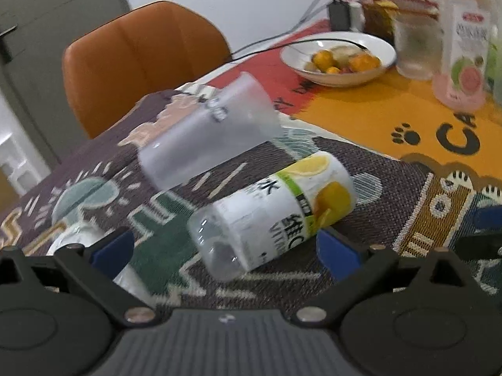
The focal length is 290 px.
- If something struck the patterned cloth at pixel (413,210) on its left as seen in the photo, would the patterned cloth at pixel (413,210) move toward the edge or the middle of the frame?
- the edge
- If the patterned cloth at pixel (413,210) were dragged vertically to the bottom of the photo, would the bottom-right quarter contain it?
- yes
